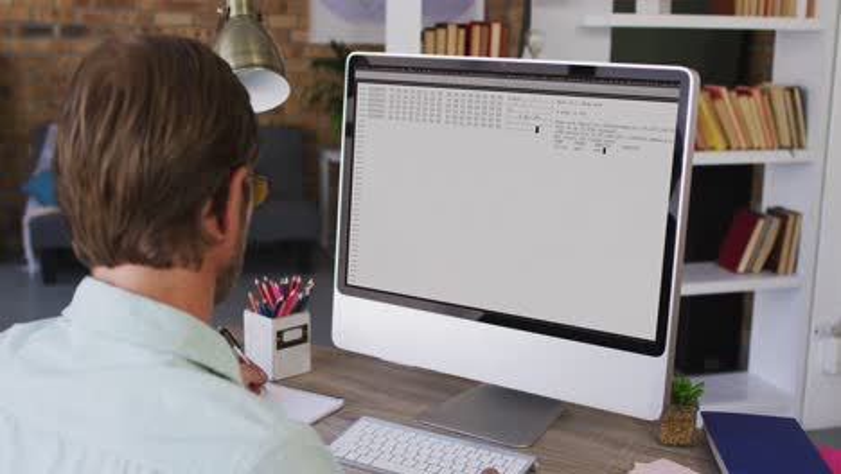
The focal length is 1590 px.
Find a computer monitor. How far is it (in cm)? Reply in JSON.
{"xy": [516, 230], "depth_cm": 213.5}
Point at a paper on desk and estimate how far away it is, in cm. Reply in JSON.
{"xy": [302, 403], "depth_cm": 224.4}
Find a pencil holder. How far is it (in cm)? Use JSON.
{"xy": [277, 343], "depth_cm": 235.0}
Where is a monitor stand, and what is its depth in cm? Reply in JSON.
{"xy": [496, 415], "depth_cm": 219.3}
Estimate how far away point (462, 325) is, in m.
2.192
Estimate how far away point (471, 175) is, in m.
2.161
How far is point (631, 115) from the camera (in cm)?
204.5
